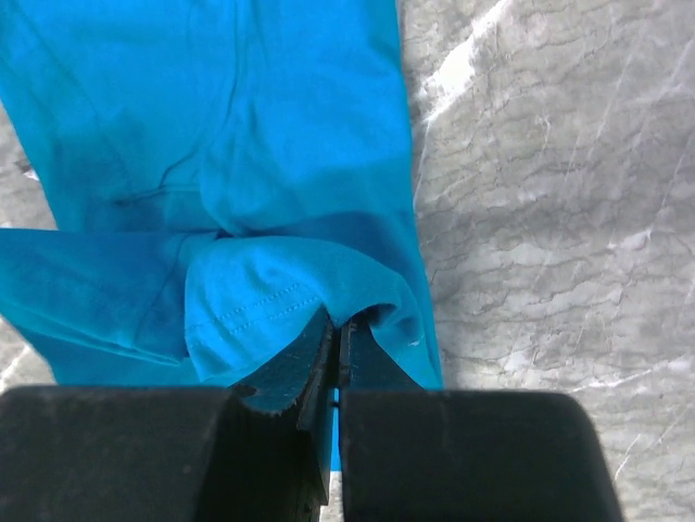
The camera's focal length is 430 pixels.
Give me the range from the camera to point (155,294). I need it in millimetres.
191 millimetres
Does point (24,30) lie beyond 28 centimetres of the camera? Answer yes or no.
no
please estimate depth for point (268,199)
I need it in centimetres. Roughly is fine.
19 centimetres
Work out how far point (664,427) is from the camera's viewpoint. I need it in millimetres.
207 millimetres
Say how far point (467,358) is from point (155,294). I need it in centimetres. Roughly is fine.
15 centimetres
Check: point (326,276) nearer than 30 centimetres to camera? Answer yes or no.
yes
